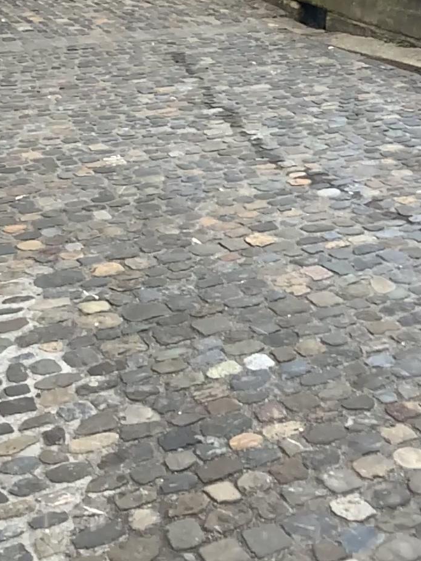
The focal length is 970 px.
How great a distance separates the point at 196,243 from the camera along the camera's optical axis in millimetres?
3531

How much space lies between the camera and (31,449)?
2447mm

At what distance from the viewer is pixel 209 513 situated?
2245 mm

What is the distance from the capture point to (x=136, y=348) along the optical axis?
2873 millimetres

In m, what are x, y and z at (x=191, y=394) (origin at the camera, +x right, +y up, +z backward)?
(-0.05, -0.30, -2.67)

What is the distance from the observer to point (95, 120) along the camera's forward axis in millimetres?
4786

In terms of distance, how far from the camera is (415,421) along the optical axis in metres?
2.56

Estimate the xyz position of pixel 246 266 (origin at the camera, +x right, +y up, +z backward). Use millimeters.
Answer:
(124, 49, -3374)

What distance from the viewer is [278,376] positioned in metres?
2.76

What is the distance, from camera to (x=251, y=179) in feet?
13.5

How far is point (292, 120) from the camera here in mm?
4913
